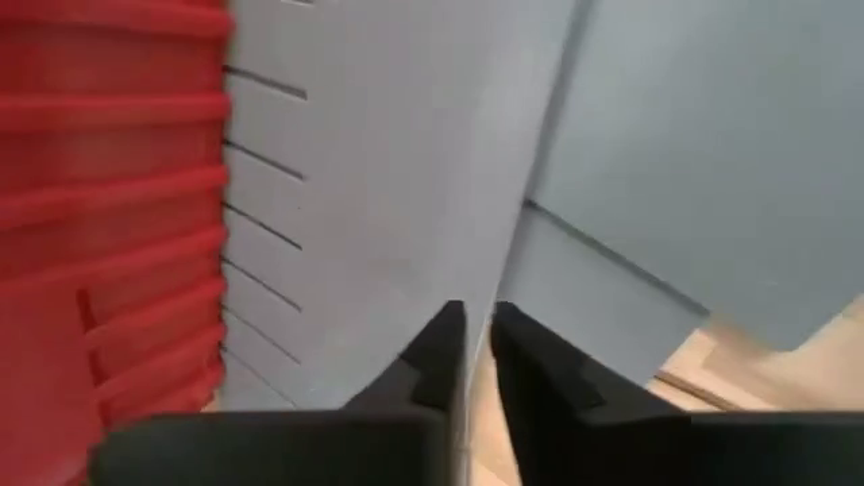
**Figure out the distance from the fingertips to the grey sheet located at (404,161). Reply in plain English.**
The Euclidean distance from the gripper fingertips to the grey sheet located at (404,161) is 6.3 cm.

